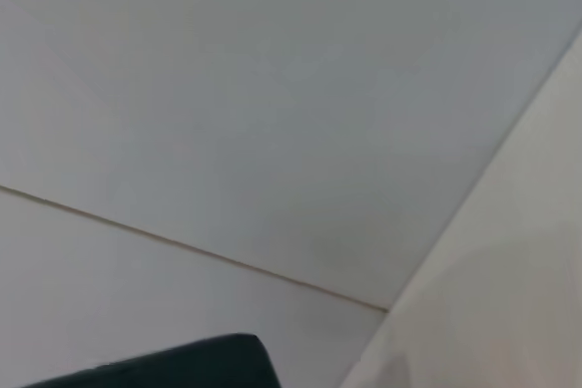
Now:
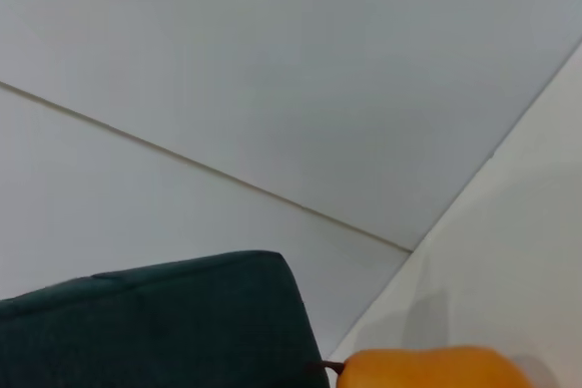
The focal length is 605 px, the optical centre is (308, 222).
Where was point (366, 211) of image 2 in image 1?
[346, 277]
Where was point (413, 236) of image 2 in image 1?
[388, 296]
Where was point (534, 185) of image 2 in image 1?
[486, 250]
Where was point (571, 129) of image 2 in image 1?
[513, 200]
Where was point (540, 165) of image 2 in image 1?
[490, 232]
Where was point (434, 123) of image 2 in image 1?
[398, 197]
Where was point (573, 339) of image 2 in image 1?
out of view
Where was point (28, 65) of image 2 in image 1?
[34, 172]
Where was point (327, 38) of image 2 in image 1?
[296, 132]
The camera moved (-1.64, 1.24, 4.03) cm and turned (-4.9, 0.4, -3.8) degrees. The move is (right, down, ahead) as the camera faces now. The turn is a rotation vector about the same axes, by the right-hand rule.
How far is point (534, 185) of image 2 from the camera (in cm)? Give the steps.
In image 1: (486, 250)
Lens distortion: small
Corrected for the turn = (486, 250) rotated by (4.9, -0.4, 3.8) degrees = (481, 210)
Disparity in x = 481 - 534 = -53 px
Pixels from centre = 481 - 308 = 173 px
Depth = (focal length * move right - pixels from centre * move ahead) / disparity = (605 * (-1.64) - 173 * 4.03) / (-53) = (-992.2 - 697.19) / (-53) = -1689.39 / (-53) = 31.9 cm
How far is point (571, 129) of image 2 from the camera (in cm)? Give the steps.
In image 1: (513, 200)
Lens distortion: small
Corrected for the turn = (513, 200) rotated by (4.9, -0.4, 3.8) degrees = (512, 162)
Disparity in x = 512 - 571 = -59 px
Pixels from centre = 512 - 308 = 204 px
Depth = (focal length * move right - pixels from centre * move ahead) / disparity = (605 * (-1.64) - 204 * 4.03) / (-59) = (-992.2 - 822.12) / (-59) = -1814.32 / (-59) = 30.8 cm
